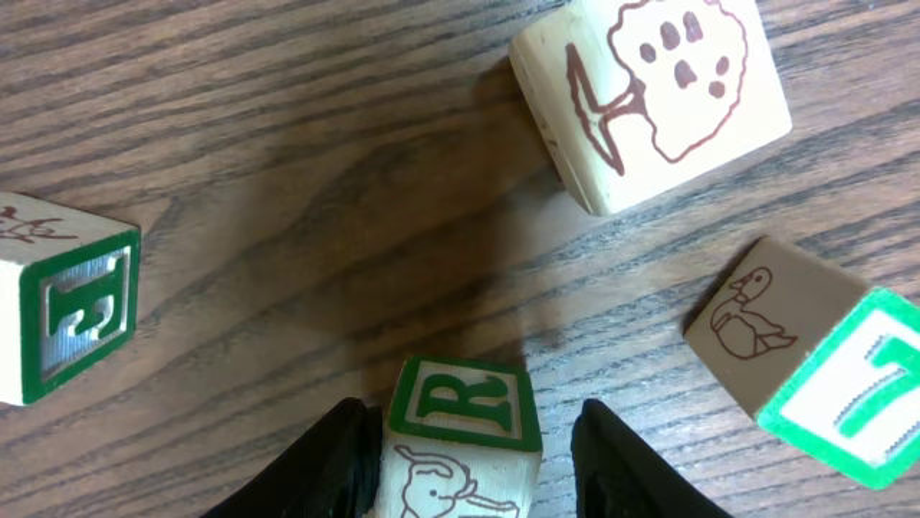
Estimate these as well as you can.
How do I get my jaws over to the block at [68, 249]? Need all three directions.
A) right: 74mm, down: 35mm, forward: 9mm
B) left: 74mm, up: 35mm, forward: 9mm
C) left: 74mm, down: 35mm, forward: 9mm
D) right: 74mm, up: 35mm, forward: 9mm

B) left: 74mm, up: 35mm, forward: 9mm

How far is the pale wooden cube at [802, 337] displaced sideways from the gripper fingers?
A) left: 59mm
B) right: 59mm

B) right: 59mm

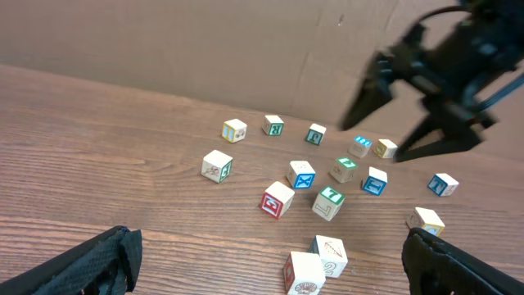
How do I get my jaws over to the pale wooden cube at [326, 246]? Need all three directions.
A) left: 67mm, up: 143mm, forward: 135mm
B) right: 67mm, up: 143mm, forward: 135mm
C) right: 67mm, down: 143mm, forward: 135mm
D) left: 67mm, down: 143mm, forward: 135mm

C) right: 67mm, down: 143mm, forward: 135mm

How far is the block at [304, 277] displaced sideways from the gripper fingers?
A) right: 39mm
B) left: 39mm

A) right: 39mm

